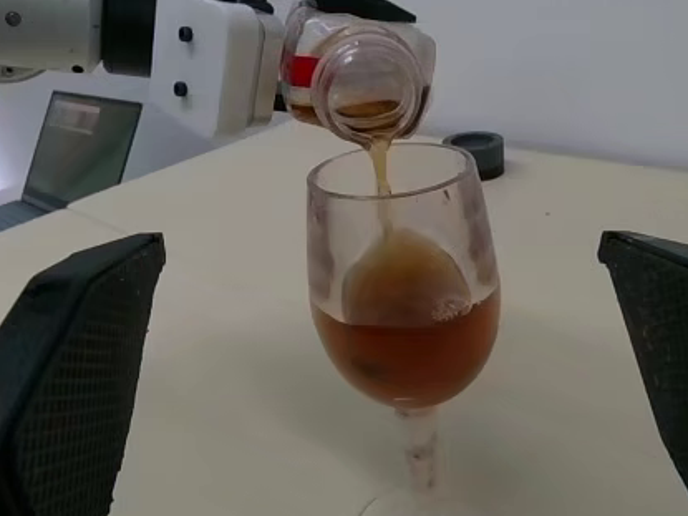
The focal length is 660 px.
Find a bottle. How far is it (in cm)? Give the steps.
Position in the image: (355, 75)
Endpoints: (283, 63), (429, 94)
Size in the image = √((429 − 283)² + (94 − 63)²) = 149 px
Physical size ≈ 5.6 cm
Depth = focal length × physical size / size in the image = 660 × 5.6 / 149 = 24.8 cm
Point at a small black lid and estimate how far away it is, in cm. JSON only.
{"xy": [493, 166], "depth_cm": 66.5}
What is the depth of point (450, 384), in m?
0.24
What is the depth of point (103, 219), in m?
0.74
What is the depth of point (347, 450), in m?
0.34
